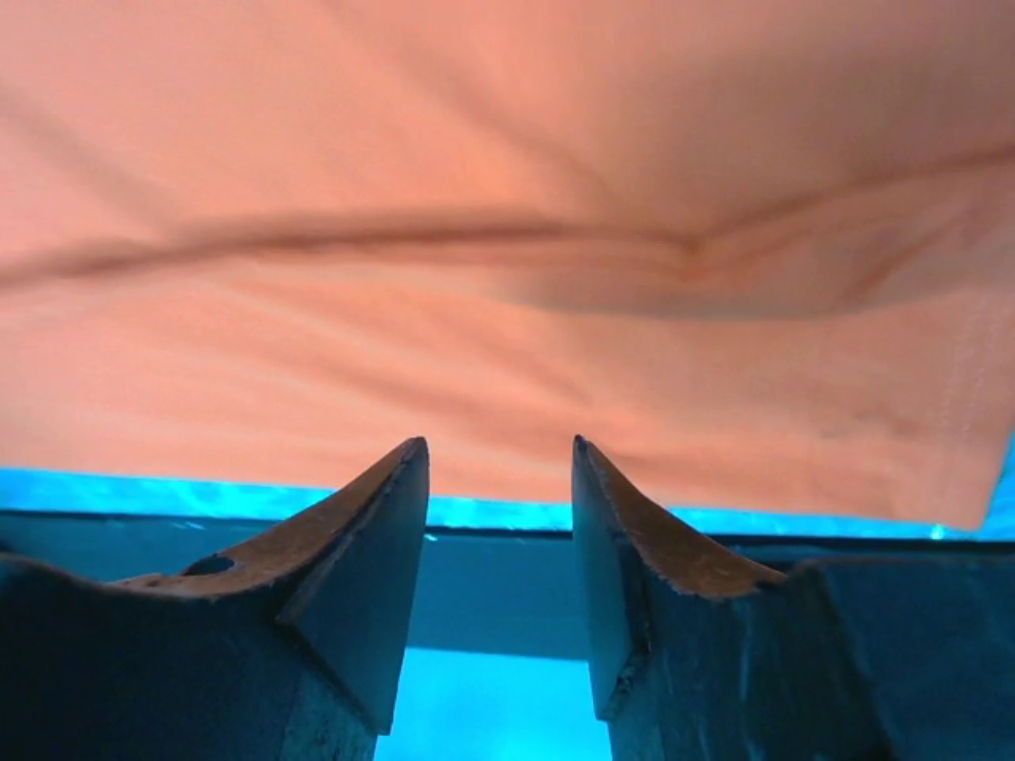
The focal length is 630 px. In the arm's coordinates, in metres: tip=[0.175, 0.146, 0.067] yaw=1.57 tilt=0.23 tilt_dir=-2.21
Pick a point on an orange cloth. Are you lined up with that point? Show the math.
Orange cloth: pixel (700, 237)
Going straight down, the gripper lands at: (537, 316)
Gap right in the picture ~ 0.042 m
Gap up in the picture ~ 0.032 m
Picture right, in the arm's axes = (cos(yaw), sin(yaw)) = (cos(1.57), sin(1.57)) = (0.001, 1.000)
Picture up, in the arm's axes = (-sin(yaw), cos(yaw)) = (-1.000, 0.001)
Move = gap right * picture right + gap up * picture up = 0.042 * (0.001, 1.000) + 0.032 * (-1.000, 0.001) = (-0.032, 0.042) m
Target = tip + move = (0.175, 0.146) + (-0.032, 0.042) = (0.143, 0.188) m
Distance to move = sqrt((-0.032)**2 + 0.042**2) = 0.053 m
Lined up (within 0.02 m)? 0.053 >= 0.02, so no
